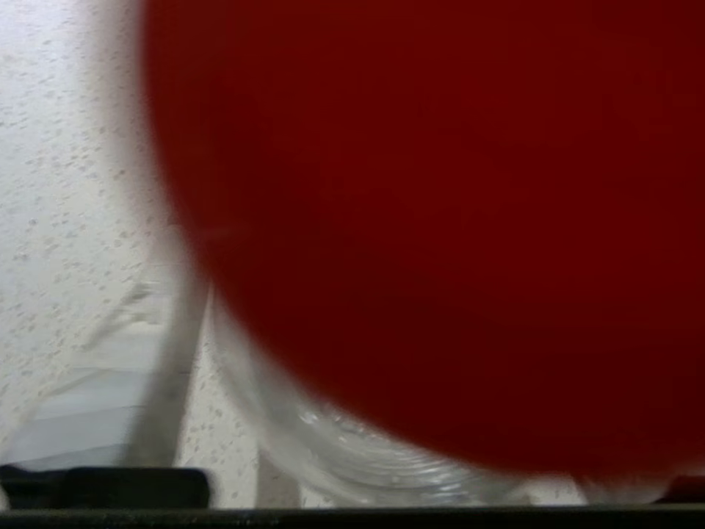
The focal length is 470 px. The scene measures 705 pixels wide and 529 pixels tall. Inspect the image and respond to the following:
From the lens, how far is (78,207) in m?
0.227

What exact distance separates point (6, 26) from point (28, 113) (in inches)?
2.33

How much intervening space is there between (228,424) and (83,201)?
0.441ft

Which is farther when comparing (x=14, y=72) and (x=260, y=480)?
(x=14, y=72)

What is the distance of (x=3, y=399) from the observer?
0.208 metres

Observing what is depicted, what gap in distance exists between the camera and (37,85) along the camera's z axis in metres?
0.243

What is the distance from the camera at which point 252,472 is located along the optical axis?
182mm

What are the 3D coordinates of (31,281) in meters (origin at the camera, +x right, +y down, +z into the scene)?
(-0.157, 0.008, 0.220)

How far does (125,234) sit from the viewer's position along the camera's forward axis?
0.736ft

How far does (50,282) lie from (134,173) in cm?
6.7

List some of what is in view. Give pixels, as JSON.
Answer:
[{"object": "red cap", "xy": [474, 221]}]

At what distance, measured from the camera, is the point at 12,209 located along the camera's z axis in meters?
0.228

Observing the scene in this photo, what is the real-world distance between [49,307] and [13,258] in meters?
0.033

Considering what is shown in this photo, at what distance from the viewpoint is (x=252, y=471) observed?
18.2cm

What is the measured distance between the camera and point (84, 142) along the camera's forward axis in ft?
0.771

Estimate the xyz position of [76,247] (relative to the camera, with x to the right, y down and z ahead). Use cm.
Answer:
(-13.5, -0.8, 22.3)
